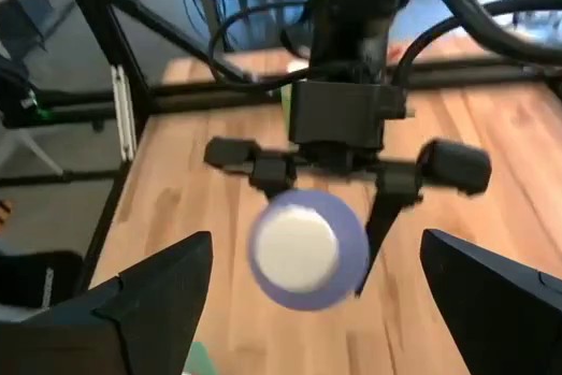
gripper opening for the white cap @ [296, 243] (cm): 3
depth at the white cap @ [296, 243] (cm): 11
